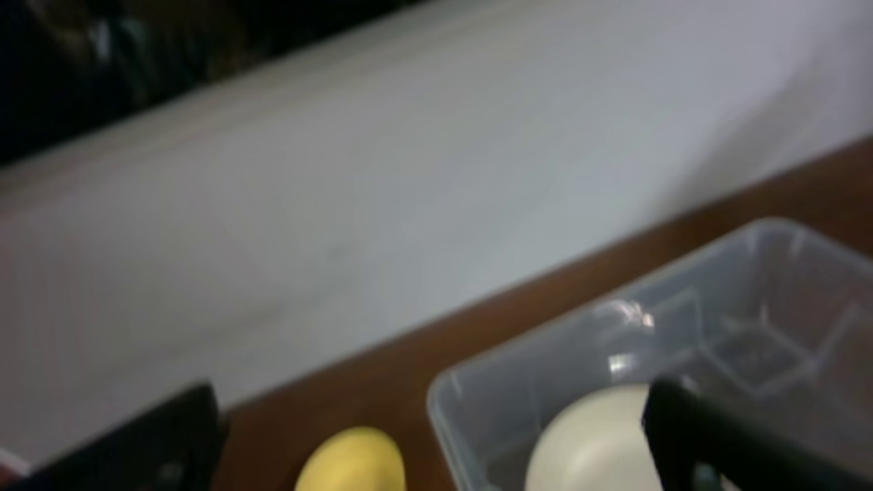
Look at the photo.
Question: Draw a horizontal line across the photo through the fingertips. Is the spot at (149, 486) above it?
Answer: no

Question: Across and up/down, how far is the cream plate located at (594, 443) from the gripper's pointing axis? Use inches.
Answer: 5.7 inches right / 10.8 inches down

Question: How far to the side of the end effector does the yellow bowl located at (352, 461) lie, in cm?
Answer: 9.4 centimetres left

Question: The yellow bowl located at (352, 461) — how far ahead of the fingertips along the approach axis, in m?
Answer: ~0.257 metres

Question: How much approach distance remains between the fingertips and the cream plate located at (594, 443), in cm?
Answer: ~21.8 centimetres

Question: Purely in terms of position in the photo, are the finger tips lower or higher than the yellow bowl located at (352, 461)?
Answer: higher

